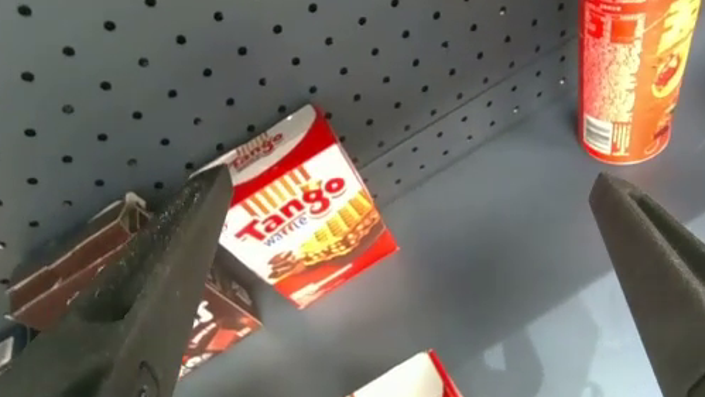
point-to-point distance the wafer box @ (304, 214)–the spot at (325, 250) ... 4 cm
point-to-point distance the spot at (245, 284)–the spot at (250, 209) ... 13 cm
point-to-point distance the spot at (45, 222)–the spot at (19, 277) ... 4 cm
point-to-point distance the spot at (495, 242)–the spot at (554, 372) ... 11 cm
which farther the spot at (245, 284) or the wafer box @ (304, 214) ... the spot at (245, 284)
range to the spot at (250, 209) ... 29 cm
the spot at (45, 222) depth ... 31 cm
